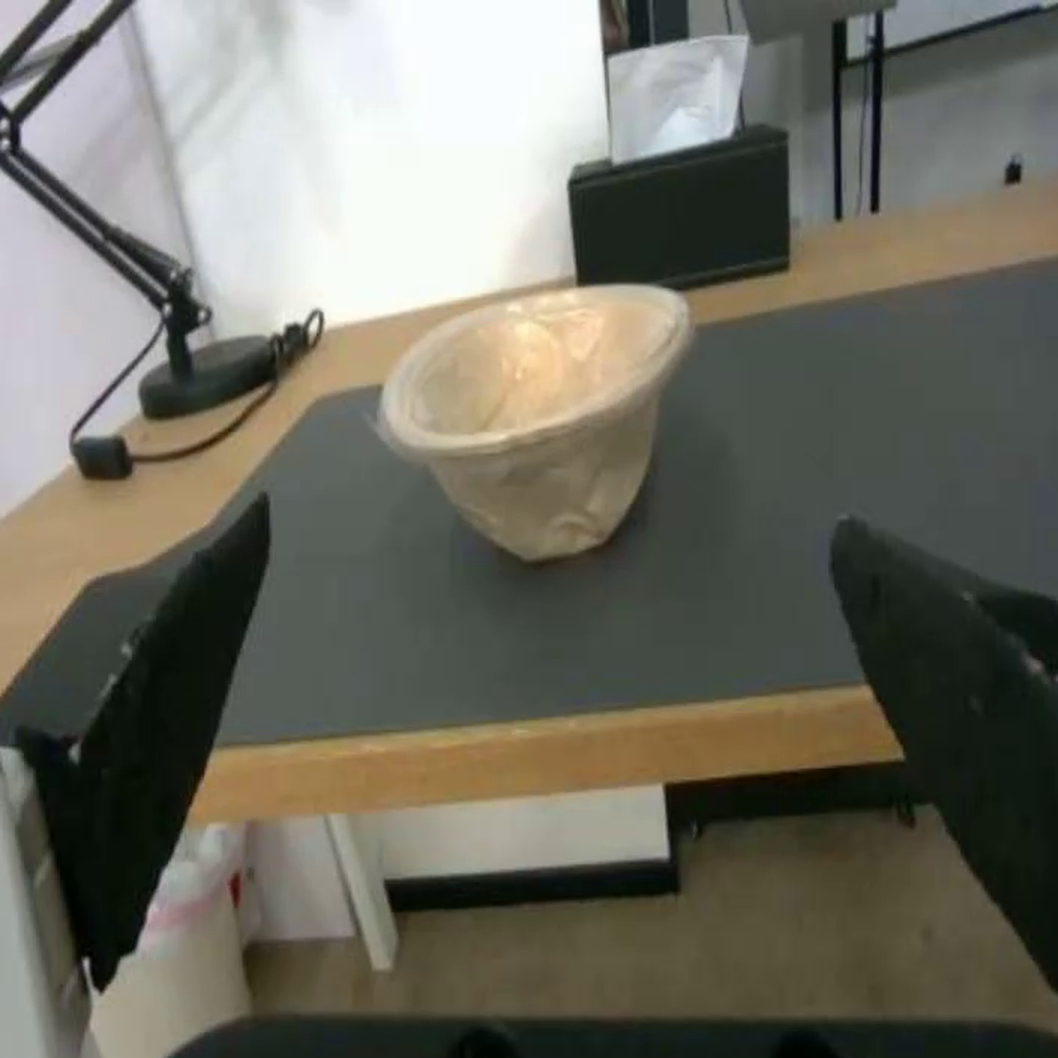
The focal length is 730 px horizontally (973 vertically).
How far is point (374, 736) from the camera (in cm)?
29.2
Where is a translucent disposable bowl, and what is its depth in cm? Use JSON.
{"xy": [494, 437], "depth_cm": 28.1}
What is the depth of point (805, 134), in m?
2.678
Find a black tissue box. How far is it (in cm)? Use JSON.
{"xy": [685, 219], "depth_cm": 67.3}
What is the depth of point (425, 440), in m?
0.297
